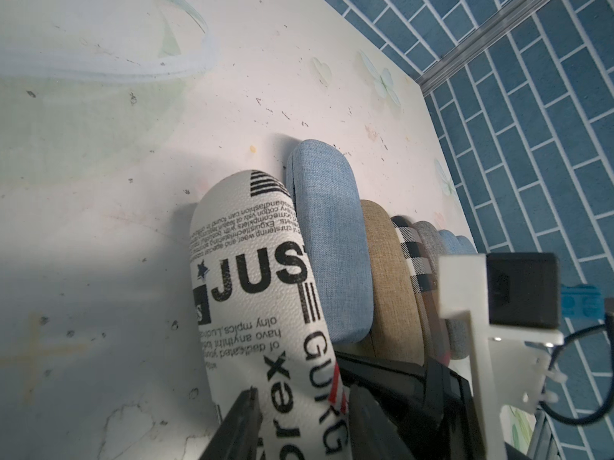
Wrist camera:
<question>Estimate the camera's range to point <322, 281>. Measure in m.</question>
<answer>0.168</answer>
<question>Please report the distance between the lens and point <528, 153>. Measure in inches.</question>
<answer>21.5</answer>
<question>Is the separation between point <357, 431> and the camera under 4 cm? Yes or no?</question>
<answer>no</answer>
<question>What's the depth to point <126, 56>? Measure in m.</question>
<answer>0.171</answer>
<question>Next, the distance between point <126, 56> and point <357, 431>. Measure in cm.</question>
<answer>23.0</answer>
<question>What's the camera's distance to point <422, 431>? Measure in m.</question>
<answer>0.120</answer>
